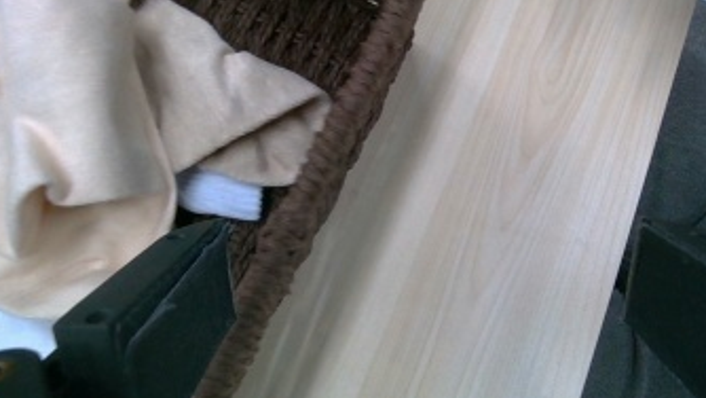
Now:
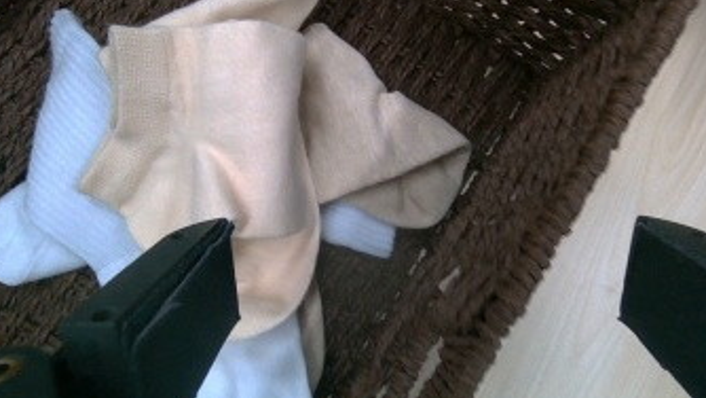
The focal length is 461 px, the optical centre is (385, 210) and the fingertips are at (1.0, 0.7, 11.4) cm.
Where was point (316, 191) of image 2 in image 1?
[169, 160]
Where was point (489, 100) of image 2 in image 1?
[352, 53]
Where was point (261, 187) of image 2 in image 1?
[78, 150]
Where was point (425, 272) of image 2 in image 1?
[276, 222]
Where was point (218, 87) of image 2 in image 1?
[21, 55]
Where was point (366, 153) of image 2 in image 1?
[212, 113]
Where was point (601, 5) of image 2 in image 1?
out of view
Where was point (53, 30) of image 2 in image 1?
out of view
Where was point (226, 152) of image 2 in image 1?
[42, 121]
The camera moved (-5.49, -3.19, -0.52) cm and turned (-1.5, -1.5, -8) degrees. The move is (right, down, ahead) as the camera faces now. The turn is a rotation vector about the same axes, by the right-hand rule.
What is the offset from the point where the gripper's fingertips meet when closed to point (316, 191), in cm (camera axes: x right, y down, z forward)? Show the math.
Same point in image 1: (169, 160)
Lens distortion: small
With the camera's turn undone = (169, 160) rotated by (1.5, 1.5, 8) degrees = (192, 120)
Disparity in x = 192 - 316 = -124 px
Pixels from centre = 192 - 385 = -193 px
Depth = (focal length * move right - pixels from centre * move ahead) / disparity = (461 * (-5.49) - (-193) * (-0.52)) / (-124) = (-2530.89 - 100.36) / (-124) = -2631.25 / (-124) = 21.2 cm
Right of the camera = (x - centre x) * depth / focal length = (316 - 385) * 21.2 / 461 = -3.2 cm
Down from the camera = (y - centre y) * depth / focal length = (191 - 210) * 21.2 / 461 = -0.9 cm
Offset = (right, down, depth) - fingertips = (-3.2, -0.9, 21.2) - (1.0, 0.7, 11.4) = (-4.2, -1.6, 9.8) cm
Between the fingers? no
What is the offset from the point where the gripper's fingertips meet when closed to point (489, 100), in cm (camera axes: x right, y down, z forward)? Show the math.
Same point in image 1: (352, 53)
Lens distortion: small
With the camera's turn undone = (352, 53) rotated by (1.5, 1.5, 8) degrees = (387, 37)
Disparity in x = 387 - 489 = -102 px
Pixels from centre = 387 - 385 = 2 px
Depth = (focal length * move right - pixels from centre * move ahead) / disparity = (461 * (-5.49) - 2 * (-0.52)) / (-102) = (-2530.89 - (-1.04)) / (-102) = -2529.85 / (-102) = 24.8 cm
Right of the camera = (x - centre x) * depth / focal length = (489 - 385) * 24.8 / 461 = 5.6 cm
Down from the camera = (y - centre y) * depth / focal length = (100 - 210) * 24.8 / 461 = -5.9 cm
Offset = (right, down, depth) - fingertips = (5.6, -5.9, 24.8) - (1.0, 0.7, 11.4) = (4.6, -6.6, 13.4) cm
Between the fingers? no
